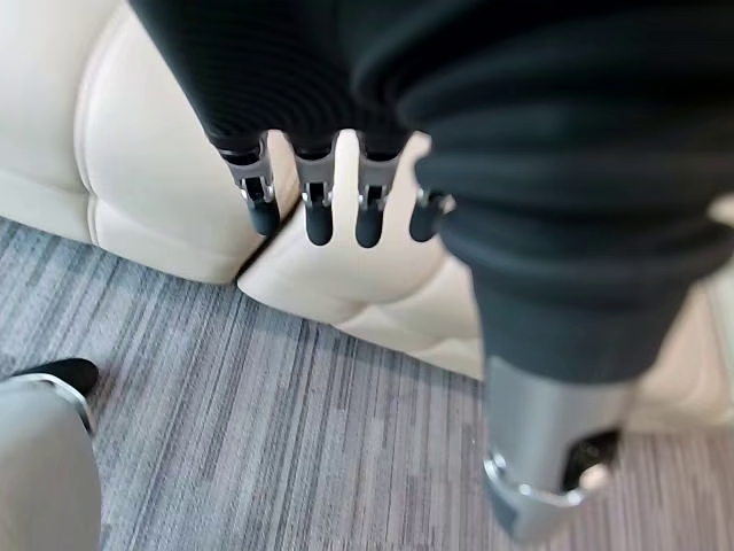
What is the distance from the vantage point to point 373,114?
0.073 m

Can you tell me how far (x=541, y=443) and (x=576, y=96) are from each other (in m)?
0.063

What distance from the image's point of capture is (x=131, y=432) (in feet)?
1.877

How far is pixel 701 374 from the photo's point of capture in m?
0.902

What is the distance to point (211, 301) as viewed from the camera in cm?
69.1

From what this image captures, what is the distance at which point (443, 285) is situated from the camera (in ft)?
1.676

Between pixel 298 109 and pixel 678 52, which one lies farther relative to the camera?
pixel 298 109

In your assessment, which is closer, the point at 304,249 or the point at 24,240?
the point at 304,249

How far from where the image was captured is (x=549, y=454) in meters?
0.074

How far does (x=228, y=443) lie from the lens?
0.638 m

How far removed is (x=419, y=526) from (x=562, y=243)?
2.979 feet

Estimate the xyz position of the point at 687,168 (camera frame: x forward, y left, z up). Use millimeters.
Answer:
(45, -39, 16)

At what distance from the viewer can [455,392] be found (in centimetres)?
94.2

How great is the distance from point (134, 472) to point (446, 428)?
0.653 meters

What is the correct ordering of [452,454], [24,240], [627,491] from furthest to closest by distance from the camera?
[627,491], [452,454], [24,240]

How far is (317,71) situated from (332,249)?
0.385m

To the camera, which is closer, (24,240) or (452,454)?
(24,240)

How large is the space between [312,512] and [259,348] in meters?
0.328

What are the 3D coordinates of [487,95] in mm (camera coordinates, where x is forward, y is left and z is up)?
(50, -16, 28)

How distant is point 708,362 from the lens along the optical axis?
0.923 m

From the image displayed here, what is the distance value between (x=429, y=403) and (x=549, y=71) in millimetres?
902

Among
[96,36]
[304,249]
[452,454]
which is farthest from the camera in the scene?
[452,454]

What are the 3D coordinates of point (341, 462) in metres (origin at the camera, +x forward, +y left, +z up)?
(0.736, 0.067, -0.341)
